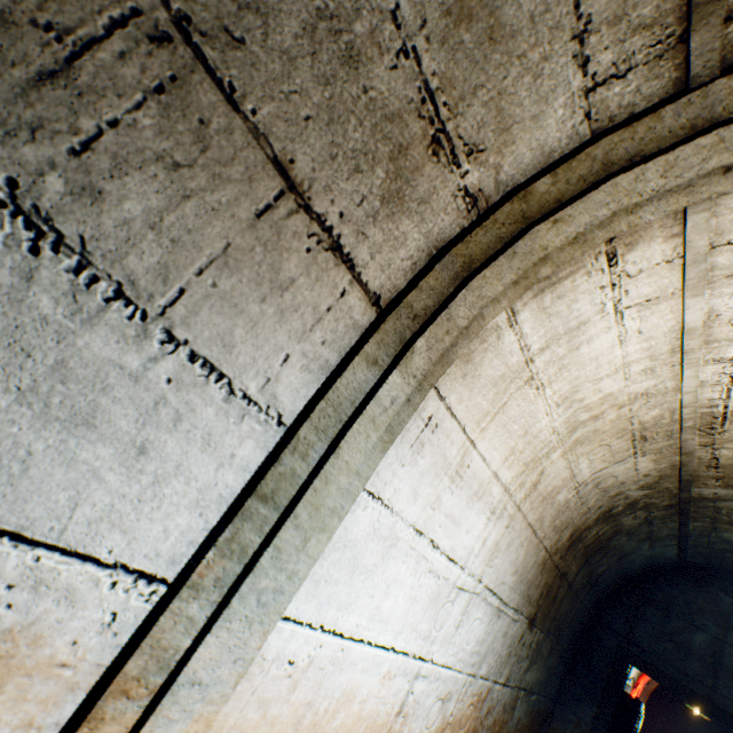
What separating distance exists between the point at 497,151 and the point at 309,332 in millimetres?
586

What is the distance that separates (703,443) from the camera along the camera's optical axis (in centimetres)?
168

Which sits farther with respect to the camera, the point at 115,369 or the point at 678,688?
the point at 678,688

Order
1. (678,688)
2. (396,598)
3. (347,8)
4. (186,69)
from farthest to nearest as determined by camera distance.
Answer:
(678,688) > (396,598) > (347,8) > (186,69)

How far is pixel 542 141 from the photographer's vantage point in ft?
2.71

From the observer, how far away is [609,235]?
3.17 ft

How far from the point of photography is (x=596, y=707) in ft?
8.84

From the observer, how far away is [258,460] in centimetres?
72

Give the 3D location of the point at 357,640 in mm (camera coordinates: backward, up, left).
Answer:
(-1033, -773, 24)

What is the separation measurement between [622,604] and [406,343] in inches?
138

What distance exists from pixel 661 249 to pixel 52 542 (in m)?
1.49

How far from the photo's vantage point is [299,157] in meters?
0.64

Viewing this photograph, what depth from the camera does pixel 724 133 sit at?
77 cm

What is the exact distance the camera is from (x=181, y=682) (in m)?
0.63

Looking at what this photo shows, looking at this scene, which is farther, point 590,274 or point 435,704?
point 435,704

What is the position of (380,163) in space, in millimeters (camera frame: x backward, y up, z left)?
(-727, 403, -28)

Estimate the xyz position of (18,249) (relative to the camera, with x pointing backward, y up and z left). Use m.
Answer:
(-0.45, 0.14, 0.43)

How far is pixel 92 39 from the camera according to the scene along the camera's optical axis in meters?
0.45

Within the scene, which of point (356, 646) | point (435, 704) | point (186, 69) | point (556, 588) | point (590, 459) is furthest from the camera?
point (556, 588)

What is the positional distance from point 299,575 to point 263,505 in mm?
214

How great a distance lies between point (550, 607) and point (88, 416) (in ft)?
8.73

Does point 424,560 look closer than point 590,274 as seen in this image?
No

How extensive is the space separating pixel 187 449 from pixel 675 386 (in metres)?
1.71
